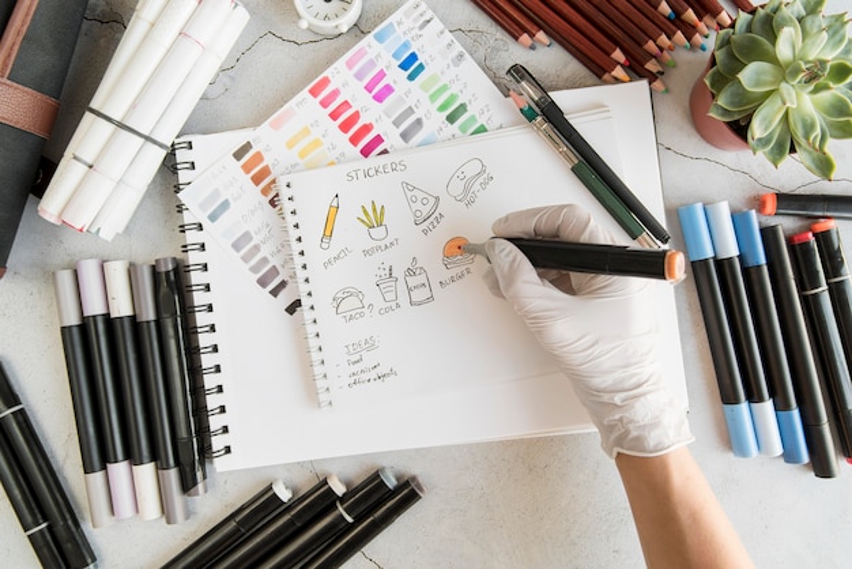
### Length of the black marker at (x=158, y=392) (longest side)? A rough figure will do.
15 cm

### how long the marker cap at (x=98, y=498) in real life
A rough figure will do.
3 cm

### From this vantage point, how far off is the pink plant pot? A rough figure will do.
50 cm

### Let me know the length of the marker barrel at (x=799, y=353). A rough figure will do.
15 cm

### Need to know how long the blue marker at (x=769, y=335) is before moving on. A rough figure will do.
15 cm

